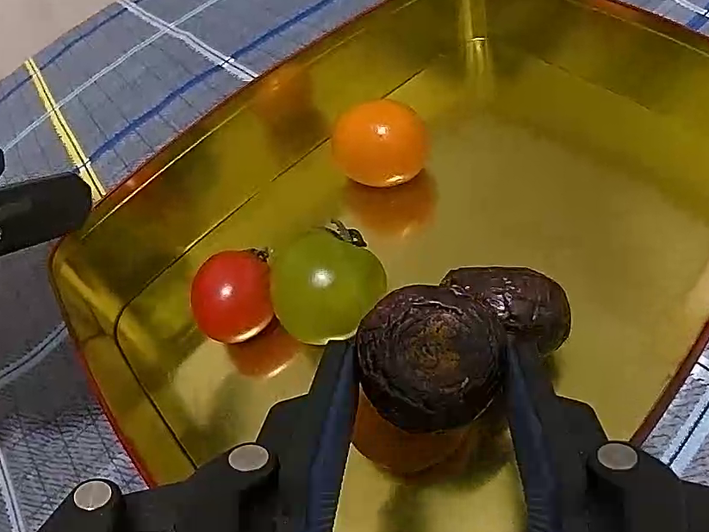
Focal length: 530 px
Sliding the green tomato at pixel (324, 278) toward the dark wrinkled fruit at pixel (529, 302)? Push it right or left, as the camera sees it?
Right.
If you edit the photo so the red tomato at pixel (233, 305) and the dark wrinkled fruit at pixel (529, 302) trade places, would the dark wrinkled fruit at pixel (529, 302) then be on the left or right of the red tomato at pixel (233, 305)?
Left.
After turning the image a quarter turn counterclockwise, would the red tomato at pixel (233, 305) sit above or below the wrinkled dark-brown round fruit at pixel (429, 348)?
Below.
